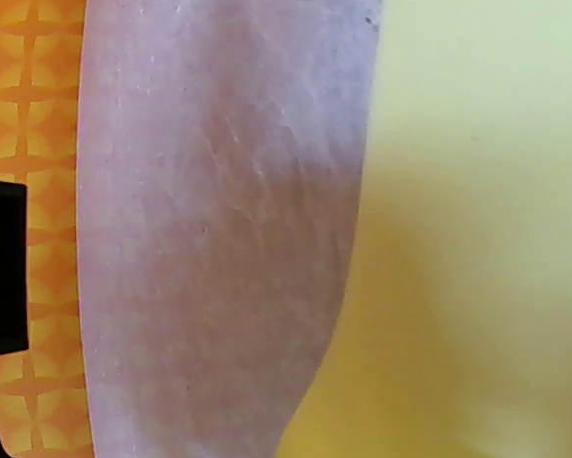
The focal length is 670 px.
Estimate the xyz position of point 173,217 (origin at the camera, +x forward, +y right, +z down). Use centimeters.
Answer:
(29.7, -5.1, -0.6)

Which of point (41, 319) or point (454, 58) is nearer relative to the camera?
point (454, 58)

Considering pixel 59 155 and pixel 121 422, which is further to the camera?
pixel 59 155

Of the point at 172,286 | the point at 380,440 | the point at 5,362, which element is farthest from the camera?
the point at 5,362

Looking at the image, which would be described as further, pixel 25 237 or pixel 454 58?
pixel 25 237

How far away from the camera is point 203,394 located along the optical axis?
265 mm

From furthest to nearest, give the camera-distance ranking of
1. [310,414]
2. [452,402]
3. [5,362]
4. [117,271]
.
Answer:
1. [5,362]
2. [117,271]
3. [310,414]
4. [452,402]

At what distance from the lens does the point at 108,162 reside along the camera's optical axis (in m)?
0.446

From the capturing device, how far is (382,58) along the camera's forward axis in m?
0.144

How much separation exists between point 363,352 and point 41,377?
56.9 cm

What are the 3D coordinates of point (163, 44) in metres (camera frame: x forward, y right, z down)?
(0.320, -0.063, -0.093)

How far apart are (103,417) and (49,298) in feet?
0.595

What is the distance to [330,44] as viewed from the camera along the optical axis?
16.6cm

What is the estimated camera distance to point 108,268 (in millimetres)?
450

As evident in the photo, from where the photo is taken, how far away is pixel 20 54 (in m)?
0.644

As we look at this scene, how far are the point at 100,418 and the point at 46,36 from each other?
1.318 ft

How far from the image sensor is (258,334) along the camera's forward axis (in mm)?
208

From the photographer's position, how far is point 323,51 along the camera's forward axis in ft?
0.554

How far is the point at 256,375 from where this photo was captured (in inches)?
8.29

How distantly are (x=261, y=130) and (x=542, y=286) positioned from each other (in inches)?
4.81

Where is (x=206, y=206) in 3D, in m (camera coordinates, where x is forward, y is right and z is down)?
(0.251, -0.030, -0.009)

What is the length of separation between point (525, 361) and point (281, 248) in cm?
9.8

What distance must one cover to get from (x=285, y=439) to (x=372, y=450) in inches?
1.98
